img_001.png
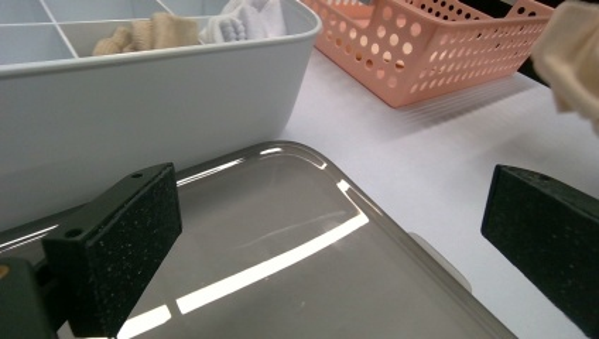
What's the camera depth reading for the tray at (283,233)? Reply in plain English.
The tray at (283,233) appears at a camera distance of 6.3 inches.
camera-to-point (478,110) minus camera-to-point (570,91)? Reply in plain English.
The depth gap between point (570,91) and the farther point (478,110) is 4.8 inches.
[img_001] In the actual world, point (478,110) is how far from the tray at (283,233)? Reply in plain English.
Measured point to point, point (478,110) and the tray at (283,233) are 10.7 inches apart.
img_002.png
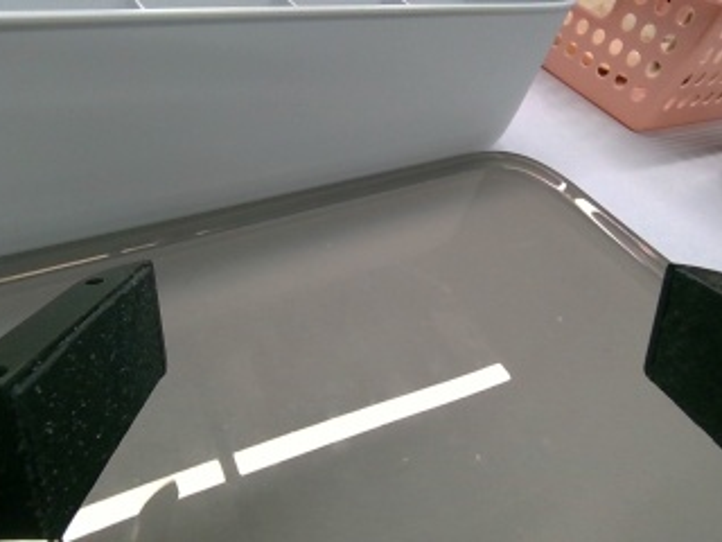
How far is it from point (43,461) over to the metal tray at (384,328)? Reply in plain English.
The distance from point (43,461) to the metal tray at (384,328) is 4.5 inches.
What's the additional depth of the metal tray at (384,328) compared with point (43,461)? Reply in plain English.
The front-to-back separation from point (43,461) back to the metal tray at (384,328) is 4.1 inches.
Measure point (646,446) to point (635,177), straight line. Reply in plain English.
The direct distance between point (646,446) and point (635,177) works out to 7.1 inches.
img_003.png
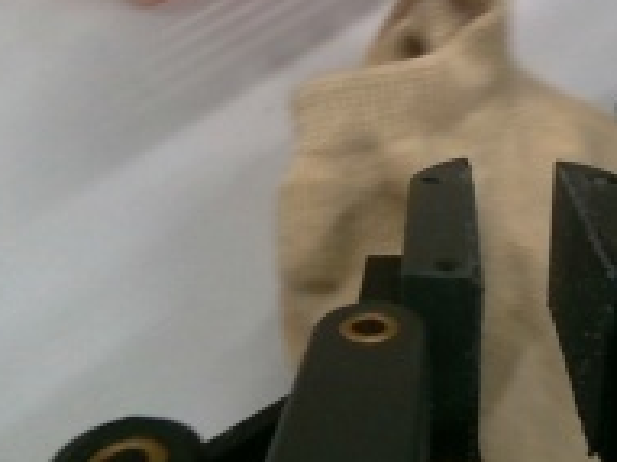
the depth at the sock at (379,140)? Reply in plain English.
Looking through the camera, the sock at (379,140) is about 4.0 inches away.
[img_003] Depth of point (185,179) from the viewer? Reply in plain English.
Along the camera's viewing axis, point (185,179) is 6.0 inches out.
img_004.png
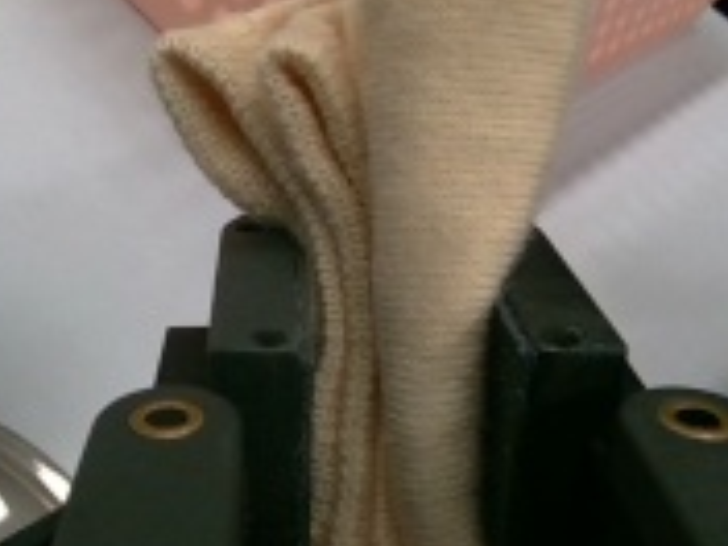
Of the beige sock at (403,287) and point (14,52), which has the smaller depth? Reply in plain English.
In the comparison between the beige sock at (403,287) and point (14,52), the closer to the camera is the beige sock at (403,287).
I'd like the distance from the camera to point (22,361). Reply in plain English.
Looking through the camera, point (22,361) is about 7.4 inches away.
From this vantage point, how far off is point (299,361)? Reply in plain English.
The image puts point (299,361) at a depth of 3.0 inches.
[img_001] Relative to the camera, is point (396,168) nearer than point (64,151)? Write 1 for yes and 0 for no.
0
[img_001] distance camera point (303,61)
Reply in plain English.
The distance from the camera to point (303,61) is 6.8 inches.
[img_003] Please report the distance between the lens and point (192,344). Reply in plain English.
Point (192,344) has a depth from the camera of 5.3 inches.
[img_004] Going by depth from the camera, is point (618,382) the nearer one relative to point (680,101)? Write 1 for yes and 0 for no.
1
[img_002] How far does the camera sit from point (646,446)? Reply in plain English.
The estimated depth of point (646,446) from the camera is 6.1 inches.
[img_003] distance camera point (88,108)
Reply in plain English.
Point (88,108) lies at roughly 6.3 inches from the camera.
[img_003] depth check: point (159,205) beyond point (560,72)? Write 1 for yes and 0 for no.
0
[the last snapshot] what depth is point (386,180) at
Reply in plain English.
Along the camera's viewing axis, point (386,180) is 3.5 inches out.
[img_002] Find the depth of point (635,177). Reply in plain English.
From where the picture was taken, point (635,177) is about 11.0 inches away.
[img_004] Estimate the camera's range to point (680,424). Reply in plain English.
The z-distance from the camera to point (680,424) is 3.0 inches.
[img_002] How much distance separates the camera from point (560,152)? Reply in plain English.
The estimated depth of point (560,152) from the camera is 11.1 inches.
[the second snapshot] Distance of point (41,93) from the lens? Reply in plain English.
The estimated depth of point (41,93) from the camera is 4.8 inches.
